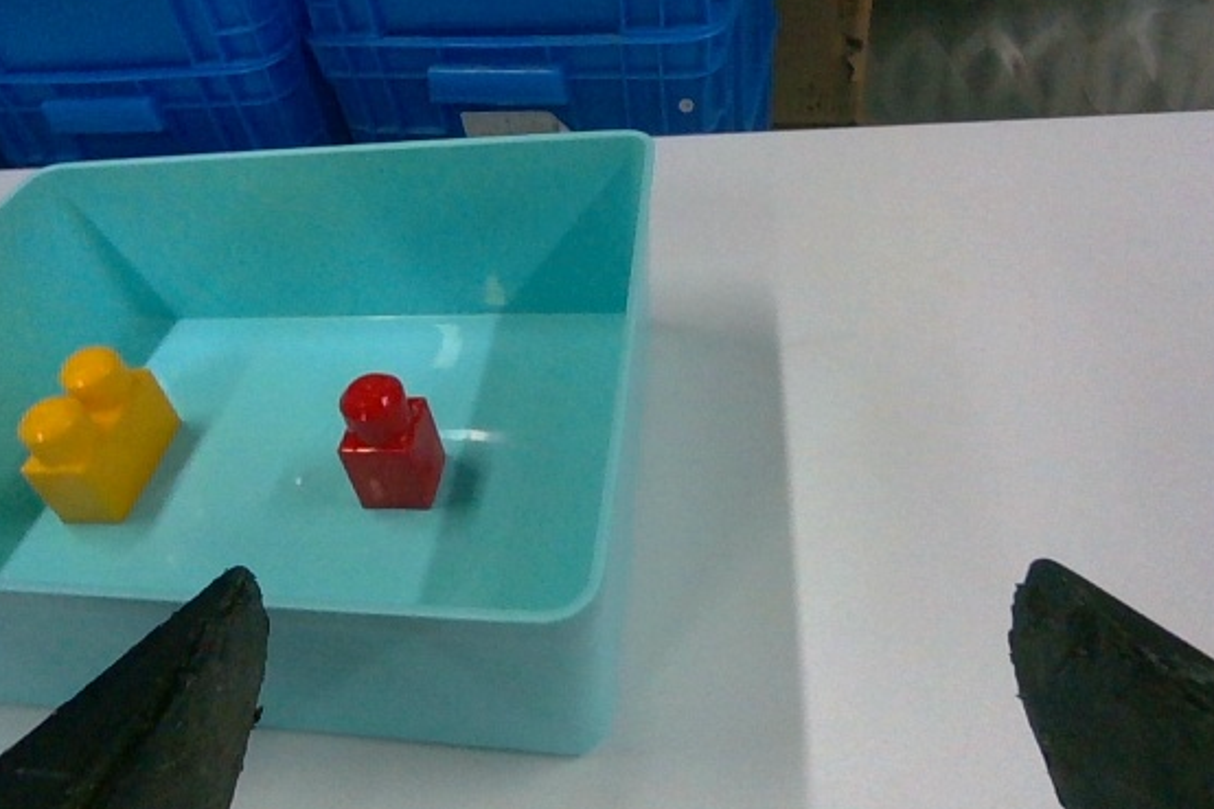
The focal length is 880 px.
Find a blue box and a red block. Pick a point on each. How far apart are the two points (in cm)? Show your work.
Blue box: at (82, 117), depth: about 71.9 cm
Red block: at (393, 448), depth: about 34.7 cm
Gap across the image: about 39.3 cm
Depth gap = 71.9 - 34.7 = 37.2 cm
Distance = sqrt(gap across the image^2 + depth gap^2) = sqrt(39.3^2 + 37.2^2) = 54.1 cm
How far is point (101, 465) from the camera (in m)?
0.374
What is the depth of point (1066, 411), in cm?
36.8
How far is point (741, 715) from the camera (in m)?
0.292
